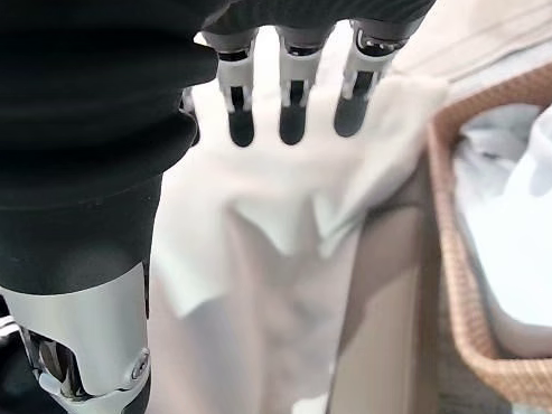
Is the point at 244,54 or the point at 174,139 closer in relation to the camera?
the point at 174,139

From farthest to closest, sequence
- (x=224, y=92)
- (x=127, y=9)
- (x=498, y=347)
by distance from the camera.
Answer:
(x=498, y=347) → (x=224, y=92) → (x=127, y=9)

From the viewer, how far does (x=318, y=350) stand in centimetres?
32.1

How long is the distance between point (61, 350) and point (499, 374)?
277 mm

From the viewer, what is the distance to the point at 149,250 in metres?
0.078

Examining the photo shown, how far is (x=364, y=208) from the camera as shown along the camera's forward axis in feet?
1.322

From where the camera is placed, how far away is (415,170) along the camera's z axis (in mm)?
428

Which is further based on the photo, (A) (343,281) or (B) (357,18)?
(A) (343,281)

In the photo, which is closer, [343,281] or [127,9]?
[127,9]

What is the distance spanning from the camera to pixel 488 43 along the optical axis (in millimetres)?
783

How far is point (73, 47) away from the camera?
4.6 centimetres

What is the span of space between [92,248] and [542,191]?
37.4 cm

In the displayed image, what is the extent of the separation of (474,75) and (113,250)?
2.794ft

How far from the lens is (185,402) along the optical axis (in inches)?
9.87

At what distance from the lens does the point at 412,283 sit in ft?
1.152

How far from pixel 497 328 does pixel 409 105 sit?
0.282 meters

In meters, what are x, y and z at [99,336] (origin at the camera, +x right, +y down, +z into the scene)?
(-0.040, 0.029, 0.075)

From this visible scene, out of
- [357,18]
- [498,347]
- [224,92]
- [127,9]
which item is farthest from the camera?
[498,347]

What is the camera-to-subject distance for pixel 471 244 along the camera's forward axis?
33.7 centimetres

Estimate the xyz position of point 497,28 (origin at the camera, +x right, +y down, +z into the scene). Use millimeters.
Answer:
(451, -364, 792)

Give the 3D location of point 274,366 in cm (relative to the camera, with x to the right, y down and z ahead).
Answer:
(0.0, 14.1, 30.4)

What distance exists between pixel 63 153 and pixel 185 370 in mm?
253

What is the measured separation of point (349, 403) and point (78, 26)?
0.323m
